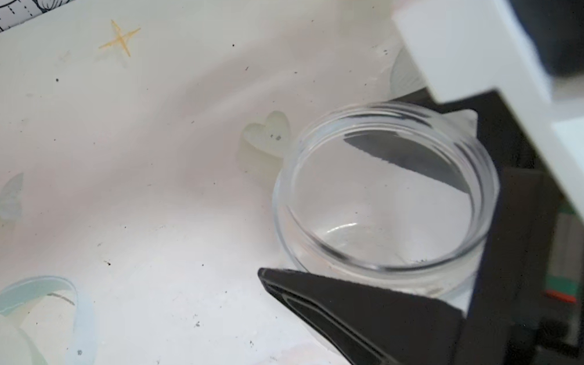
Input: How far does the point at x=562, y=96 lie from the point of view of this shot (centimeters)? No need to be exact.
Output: 9 centimeters
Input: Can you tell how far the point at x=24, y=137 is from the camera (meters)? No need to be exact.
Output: 0.24 meters
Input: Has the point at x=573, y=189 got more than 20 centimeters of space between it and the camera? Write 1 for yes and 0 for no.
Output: 0
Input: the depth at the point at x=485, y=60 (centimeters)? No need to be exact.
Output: 9 centimeters
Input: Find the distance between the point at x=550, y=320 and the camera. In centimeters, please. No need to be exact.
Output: 11 centimeters
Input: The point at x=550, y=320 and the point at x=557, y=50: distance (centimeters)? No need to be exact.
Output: 6 centimeters
